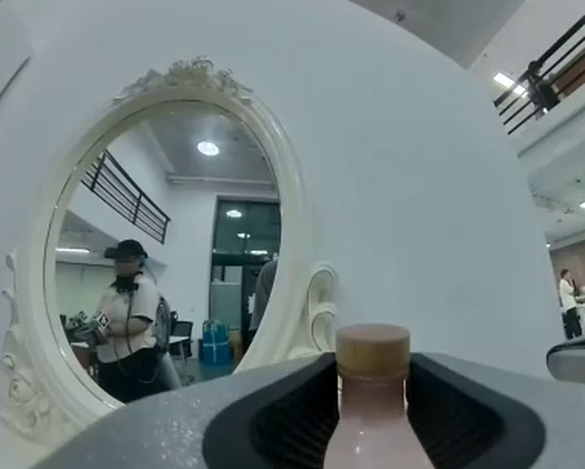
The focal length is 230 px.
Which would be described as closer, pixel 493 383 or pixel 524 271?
pixel 493 383

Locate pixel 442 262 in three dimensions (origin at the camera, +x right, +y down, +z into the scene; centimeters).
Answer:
(28.8, 5.4, 38.4)

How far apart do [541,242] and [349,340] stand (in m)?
0.70

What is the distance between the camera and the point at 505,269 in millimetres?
370

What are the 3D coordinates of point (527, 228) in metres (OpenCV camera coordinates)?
(0.602, -0.023, 0.402)

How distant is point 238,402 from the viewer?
0.229ft

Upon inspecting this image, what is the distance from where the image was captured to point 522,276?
14.25 inches

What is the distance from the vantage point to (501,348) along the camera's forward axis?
31.8 centimetres

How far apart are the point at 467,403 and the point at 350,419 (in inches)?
2.38

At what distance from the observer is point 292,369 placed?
3.76 inches

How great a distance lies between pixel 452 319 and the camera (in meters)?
0.35

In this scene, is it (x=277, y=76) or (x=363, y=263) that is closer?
(x=363, y=263)

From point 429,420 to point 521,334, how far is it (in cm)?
52.1

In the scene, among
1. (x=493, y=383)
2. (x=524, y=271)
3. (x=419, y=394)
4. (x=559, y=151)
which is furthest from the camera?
(x=559, y=151)

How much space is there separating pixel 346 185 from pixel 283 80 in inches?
12.30

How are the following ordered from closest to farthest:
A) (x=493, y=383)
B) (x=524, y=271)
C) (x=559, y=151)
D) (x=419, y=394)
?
(x=493, y=383)
(x=419, y=394)
(x=524, y=271)
(x=559, y=151)

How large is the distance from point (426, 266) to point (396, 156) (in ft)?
0.84

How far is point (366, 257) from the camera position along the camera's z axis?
15.22 inches

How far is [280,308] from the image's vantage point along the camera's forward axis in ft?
0.99

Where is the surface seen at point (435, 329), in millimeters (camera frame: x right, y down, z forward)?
(247, 177, 343)

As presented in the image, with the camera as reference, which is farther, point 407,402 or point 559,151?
point 559,151

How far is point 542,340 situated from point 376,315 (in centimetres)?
45.2

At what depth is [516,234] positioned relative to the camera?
0.40 metres
